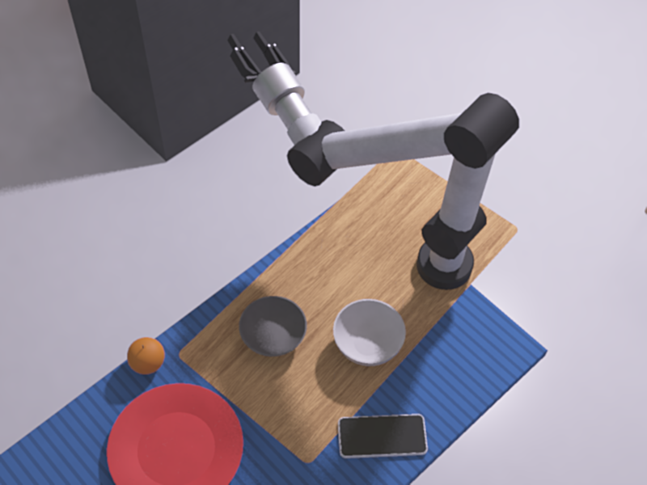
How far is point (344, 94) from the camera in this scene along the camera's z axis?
3131 millimetres

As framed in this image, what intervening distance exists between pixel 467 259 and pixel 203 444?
644mm

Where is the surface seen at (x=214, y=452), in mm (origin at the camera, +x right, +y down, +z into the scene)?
(-198, 382, 1702)

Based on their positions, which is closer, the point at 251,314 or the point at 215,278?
the point at 251,314

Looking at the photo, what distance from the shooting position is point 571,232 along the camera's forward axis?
9.346ft

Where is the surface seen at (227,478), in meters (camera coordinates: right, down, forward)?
(-0.170, 0.420, 1.662)

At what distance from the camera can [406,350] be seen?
1.83 meters

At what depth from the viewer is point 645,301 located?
2.72 m

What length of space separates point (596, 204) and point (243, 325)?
1508 mm

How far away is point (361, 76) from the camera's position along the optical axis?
3179mm

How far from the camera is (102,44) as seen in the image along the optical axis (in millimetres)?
2775

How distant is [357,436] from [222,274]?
43.78 inches

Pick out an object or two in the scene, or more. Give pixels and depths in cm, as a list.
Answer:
- phone (382, 436): 172.2 cm
- bowl (272, 326): 184.6 cm

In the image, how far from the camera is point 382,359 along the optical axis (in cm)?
179.8

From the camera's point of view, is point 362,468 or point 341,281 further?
point 341,281

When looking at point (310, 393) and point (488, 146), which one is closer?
point (488, 146)

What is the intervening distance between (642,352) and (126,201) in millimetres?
1583

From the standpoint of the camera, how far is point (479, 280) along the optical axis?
9.017ft
